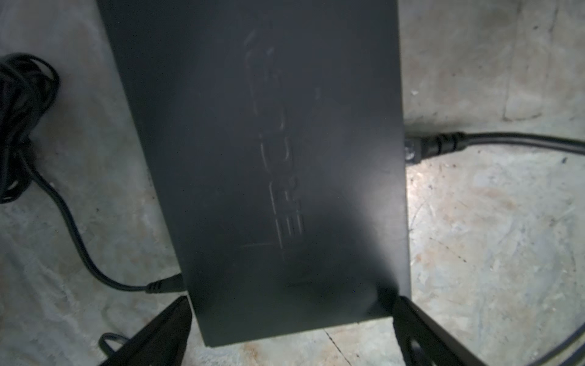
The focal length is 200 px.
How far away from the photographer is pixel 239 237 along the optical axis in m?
0.083

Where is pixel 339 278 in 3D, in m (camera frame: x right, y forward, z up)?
(0.022, 0.087, -0.036)

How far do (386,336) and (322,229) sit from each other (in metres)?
0.099

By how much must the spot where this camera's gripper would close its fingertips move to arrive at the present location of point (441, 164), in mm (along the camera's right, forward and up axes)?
(81, 13, 62)

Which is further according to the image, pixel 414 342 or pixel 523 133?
pixel 523 133

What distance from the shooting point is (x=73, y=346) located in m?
0.131

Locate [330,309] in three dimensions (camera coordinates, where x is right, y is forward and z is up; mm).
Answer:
(19, 91, -50)

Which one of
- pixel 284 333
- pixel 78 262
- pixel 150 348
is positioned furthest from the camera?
pixel 78 262

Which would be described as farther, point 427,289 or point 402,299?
point 427,289

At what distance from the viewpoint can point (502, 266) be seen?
0.120 meters

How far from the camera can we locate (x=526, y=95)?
0.100 meters

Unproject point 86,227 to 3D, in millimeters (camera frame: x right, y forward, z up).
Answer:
(-111, 113, -20)

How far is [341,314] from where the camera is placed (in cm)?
9.1

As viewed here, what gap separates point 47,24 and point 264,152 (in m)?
0.114

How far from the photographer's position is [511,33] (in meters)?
0.095

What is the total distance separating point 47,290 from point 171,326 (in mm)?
107

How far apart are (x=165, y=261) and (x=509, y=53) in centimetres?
20.1

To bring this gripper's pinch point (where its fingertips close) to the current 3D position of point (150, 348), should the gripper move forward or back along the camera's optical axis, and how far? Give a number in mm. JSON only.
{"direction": "back", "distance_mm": 26}

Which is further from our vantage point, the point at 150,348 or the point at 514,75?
the point at 514,75

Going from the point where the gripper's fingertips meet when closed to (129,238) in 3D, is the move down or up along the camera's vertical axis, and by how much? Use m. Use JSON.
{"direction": "up", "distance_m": 0.025}

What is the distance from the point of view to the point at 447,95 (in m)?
0.100

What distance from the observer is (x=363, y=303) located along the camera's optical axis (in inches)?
3.55

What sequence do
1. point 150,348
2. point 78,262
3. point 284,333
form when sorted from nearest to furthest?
point 150,348
point 284,333
point 78,262

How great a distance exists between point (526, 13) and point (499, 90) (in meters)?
0.030

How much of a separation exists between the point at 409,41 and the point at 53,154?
0.598 feet

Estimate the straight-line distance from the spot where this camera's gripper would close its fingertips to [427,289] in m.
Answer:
0.090

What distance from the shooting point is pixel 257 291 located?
8.8 cm
